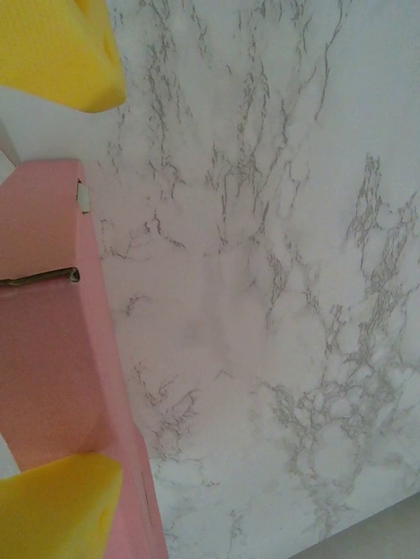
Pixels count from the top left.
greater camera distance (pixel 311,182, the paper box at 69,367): pixel 311,182
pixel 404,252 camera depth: 27.7 cm
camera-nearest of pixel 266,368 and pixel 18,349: pixel 18,349
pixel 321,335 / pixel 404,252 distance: 9.6 cm
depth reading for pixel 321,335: 29.3 cm
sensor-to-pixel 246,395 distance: 30.1 cm
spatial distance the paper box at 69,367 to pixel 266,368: 23.2 cm
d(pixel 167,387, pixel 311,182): 18.4 cm
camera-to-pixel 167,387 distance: 26.7 cm
